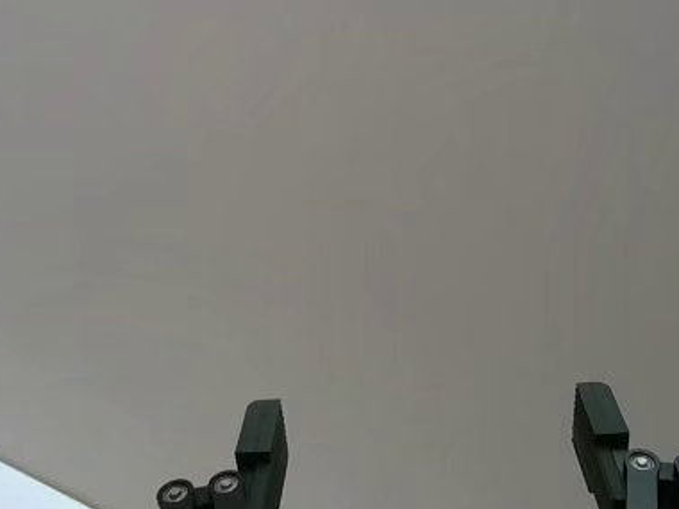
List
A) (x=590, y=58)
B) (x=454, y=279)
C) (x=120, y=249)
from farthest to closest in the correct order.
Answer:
1. (x=120, y=249)
2. (x=454, y=279)
3. (x=590, y=58)

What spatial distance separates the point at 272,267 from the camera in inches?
14.54

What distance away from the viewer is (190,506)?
14.4 cm

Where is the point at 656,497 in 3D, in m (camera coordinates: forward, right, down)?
(0.129, 0.060, 0.046)

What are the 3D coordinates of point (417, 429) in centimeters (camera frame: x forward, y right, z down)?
(33.3, 3.7, 8.2)

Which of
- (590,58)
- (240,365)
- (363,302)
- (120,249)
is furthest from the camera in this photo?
(120,249)

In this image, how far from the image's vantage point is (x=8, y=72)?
0.465 m

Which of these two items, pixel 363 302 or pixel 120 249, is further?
pixel 120 249

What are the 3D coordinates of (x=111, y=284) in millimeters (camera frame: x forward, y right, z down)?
(436, -134, 18)

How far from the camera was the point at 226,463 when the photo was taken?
0.403 meters

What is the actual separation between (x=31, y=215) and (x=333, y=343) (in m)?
0.235

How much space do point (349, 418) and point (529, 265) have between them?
0.123 meters

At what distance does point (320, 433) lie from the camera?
14.35 inches

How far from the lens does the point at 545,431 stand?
0.978 ft

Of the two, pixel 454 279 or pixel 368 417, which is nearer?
pixel 454 279

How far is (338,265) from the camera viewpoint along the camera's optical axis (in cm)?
34.7

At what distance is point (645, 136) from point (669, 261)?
0.049 m

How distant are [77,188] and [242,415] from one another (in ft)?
0.567

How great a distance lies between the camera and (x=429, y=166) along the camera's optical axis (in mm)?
313

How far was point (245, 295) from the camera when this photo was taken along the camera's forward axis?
0.381 meters

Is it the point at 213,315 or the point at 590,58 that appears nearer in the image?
the point at 590,58

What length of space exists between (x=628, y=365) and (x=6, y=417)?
0.414 metres

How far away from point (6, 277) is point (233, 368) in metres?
0.195
